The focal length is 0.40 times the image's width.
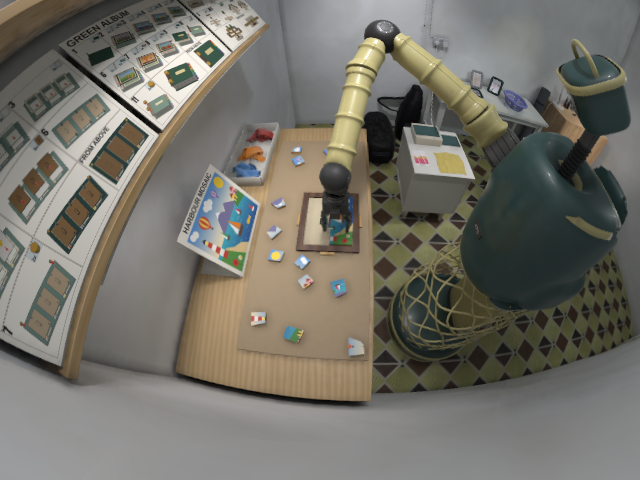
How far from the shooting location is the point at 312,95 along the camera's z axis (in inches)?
93.03

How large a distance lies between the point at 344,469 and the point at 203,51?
844 millimetres

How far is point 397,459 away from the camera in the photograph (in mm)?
189

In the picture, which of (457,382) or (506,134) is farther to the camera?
(457,382)

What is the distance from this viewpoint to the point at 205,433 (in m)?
0.220

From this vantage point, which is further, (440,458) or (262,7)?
(262,7)

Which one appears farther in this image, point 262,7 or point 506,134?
point 262,7

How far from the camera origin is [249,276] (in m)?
0.884

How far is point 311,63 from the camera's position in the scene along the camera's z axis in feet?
6.711

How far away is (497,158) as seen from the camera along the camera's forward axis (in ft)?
2.009

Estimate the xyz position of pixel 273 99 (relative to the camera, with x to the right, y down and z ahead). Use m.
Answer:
(-0.362, -1.094, 1.787)

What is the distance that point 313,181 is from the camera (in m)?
1.094

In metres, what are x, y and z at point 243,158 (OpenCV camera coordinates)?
(-0.380, -0.405, 1.203)

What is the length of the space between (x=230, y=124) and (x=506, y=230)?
3.982 ft

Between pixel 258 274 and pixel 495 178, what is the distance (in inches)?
31.65

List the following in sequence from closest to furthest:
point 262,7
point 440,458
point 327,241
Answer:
point 440,458, point 327,241, point 262,7

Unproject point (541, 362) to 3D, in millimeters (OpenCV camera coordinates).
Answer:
(1643, 909, 1260)

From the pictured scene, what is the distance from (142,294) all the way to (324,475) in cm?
69.3

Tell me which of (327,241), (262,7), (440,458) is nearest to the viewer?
(440,458)

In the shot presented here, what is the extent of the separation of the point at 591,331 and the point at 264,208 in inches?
110.52

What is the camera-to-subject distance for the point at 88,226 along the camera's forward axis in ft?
0.854

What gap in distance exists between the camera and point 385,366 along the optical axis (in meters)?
1.422

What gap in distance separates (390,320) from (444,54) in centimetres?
234.0
